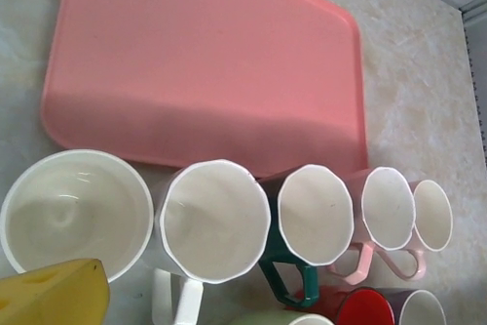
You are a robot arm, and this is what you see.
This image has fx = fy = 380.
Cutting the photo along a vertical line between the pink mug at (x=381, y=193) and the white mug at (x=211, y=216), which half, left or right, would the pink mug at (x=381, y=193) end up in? right
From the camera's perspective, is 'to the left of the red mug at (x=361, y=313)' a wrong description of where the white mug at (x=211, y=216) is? no
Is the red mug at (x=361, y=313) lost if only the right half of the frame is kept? no
